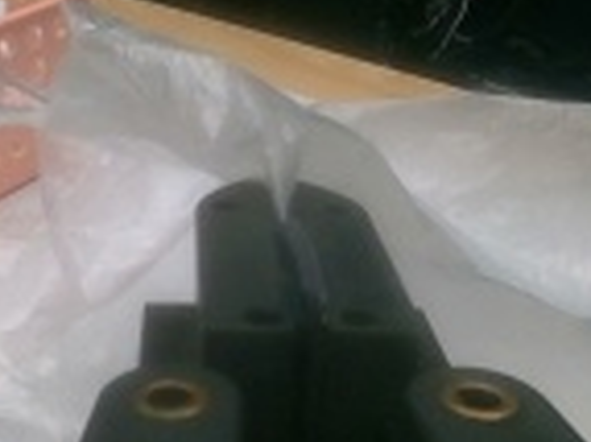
Prompt: Where along the depth axis is pixel (307, 26), counting from the camera? (Unit: cm) No need to be exact.
Response: 188 centimeters

Prompt: Estimate the distance between the camera and pixel (10, 26). (Unit: cm) No need to be exact.
Response: 35 centimeters

Prompt: Which is closer to the camera if you compare pixel (303, 419) and pixel (514, 80)?
Response: pixel (303, 419)

Prompt: What distance is pixel (295, 10) from the camera at? (Unit: cm) No need to be exact.
Response: 186 centimeters

Prompt: Pixel (295, 10) and pixel (303, 419): distance? (Unit: cm) No need to be exact.
Response: 183 centimeters

Prompt: Work out how far pixel (584, 18) is from the camera's viewpoint. (Unit: cm) No need to be exact.
Response: 184 centimeters

Prompt: Would pixel (584, 68) be more than 300 centimeters from the camera in this shot?
Response: no

